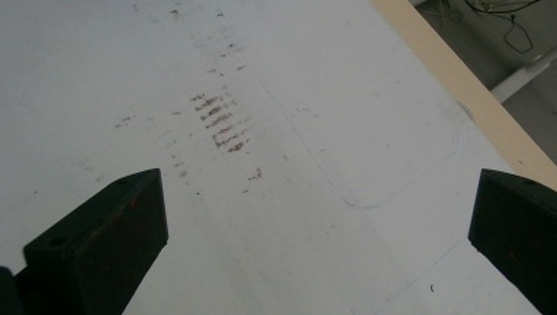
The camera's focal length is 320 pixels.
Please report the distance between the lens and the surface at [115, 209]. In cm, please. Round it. 7 centimeters.
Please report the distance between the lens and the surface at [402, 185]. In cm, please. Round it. 32 centimeters.
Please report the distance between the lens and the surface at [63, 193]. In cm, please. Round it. 26 centimeters.
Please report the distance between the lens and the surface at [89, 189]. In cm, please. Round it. 26 centimeters.
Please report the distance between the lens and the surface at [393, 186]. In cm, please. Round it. 32 centimeters.
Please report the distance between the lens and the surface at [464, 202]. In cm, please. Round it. 32 centimeters.
